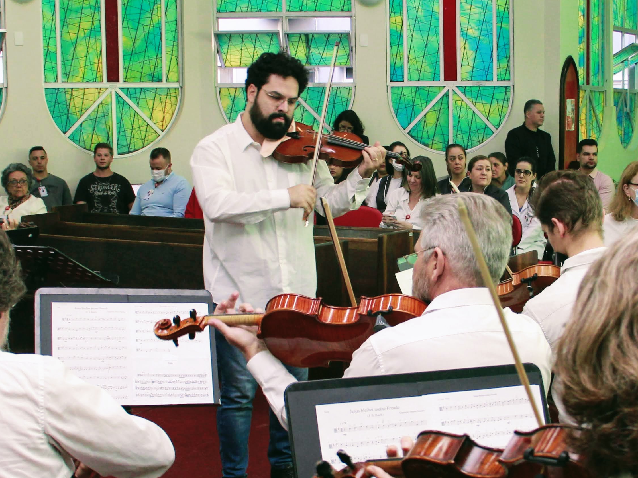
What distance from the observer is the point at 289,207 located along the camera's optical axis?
141 inches

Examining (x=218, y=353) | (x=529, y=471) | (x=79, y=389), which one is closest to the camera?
(x=529, y=471)

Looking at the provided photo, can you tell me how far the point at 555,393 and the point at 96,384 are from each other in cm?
158

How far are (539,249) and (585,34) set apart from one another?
212 inches

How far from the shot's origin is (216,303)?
3.57 meters

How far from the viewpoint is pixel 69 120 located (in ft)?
32.6

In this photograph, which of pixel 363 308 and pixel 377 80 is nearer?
pixel 363 308

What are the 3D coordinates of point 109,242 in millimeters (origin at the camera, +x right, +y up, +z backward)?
(-1156, -23, -6017)

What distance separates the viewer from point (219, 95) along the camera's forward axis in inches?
408

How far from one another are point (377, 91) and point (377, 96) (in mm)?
55

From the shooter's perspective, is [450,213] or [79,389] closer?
[79,389]

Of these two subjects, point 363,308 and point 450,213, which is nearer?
point 450,213

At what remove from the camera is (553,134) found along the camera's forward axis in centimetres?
1038

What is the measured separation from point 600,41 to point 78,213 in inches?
270

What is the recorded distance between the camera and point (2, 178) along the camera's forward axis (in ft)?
27.9

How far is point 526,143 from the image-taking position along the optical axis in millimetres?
9704

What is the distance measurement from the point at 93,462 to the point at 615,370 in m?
1.15

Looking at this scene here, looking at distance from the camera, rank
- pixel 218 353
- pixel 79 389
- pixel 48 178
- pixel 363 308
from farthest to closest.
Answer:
pixel 48 178 > pixel 218 353 > pixel 363 308 > pixel 79 389

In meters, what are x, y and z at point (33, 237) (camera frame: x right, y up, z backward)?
(-1.59, 0.00, -6.11)

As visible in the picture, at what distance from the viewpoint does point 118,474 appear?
2.02 metres

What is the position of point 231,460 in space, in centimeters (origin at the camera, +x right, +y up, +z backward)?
(-31, -79, -379)

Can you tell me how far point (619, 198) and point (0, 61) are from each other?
6.41m

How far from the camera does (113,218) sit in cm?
700
